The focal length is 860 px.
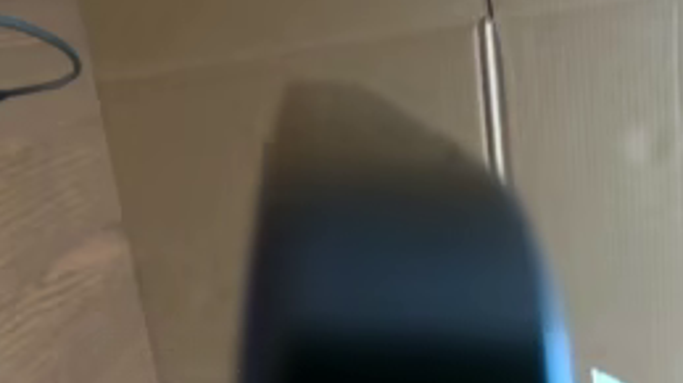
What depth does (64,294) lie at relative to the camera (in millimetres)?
805

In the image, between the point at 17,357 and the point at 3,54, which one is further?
the point at 3,54

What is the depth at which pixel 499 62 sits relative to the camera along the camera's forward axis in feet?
3.13

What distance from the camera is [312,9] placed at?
0.95m

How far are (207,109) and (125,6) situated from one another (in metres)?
0.14

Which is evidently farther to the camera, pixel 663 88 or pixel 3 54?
pixel 663 88

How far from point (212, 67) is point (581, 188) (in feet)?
1.42

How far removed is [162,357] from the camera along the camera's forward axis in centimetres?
104.7

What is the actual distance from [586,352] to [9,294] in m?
0.66

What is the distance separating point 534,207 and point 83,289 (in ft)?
1.65

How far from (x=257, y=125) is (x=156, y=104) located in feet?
0.39

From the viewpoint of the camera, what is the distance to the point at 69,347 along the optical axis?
2.624 feet

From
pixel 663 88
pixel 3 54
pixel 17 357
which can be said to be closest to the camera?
pixel 17 357

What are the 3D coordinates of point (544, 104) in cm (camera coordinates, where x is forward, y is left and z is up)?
(96.2, -21.6, 9.1)

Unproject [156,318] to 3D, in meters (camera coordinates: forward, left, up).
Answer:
(1.037, 0.229, -0.156)

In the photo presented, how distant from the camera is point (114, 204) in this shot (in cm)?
99.2

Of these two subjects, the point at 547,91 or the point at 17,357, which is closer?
the point at 17,357

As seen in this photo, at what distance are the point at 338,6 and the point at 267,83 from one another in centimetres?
11.3

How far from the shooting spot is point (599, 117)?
0.96m

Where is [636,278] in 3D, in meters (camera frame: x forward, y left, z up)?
(0.998, -0.333, -0.101)

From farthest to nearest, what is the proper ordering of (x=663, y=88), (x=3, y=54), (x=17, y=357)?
1. (x=663, y=88)
2. (x=3, y=54)
3. (x=17, y=357)

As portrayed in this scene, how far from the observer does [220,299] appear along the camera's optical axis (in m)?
1.03

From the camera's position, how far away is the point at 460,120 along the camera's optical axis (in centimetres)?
96.9
